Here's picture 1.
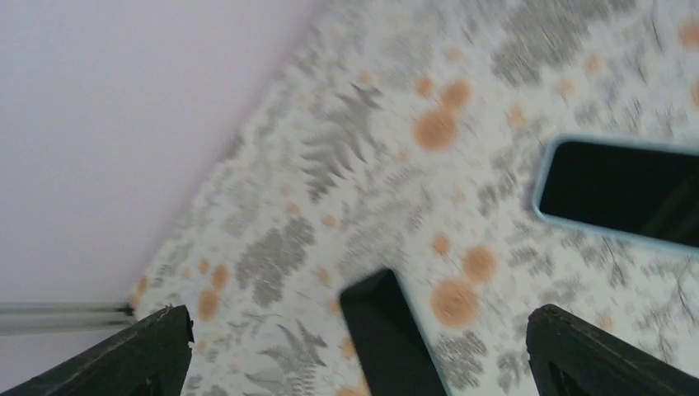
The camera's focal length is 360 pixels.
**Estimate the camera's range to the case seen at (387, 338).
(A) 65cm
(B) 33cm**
(B) 33cm

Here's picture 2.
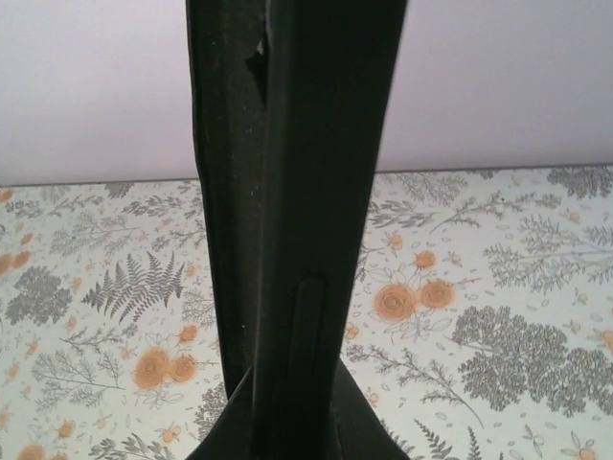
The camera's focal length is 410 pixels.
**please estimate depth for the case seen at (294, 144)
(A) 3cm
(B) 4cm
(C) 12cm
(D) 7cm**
(B) 4cm

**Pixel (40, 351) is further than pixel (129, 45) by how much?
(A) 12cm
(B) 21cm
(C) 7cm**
(A) 12cm

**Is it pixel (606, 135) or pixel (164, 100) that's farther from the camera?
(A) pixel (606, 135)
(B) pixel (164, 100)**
(B) pixel (164, 100)

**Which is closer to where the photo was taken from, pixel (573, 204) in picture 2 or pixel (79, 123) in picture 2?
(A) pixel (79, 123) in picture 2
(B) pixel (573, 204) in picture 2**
(B) pixel (573, 204) in picture 2

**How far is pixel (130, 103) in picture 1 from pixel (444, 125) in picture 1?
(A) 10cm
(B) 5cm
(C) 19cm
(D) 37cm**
(D) 37cm

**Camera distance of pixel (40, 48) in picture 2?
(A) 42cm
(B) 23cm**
(A) 42cm

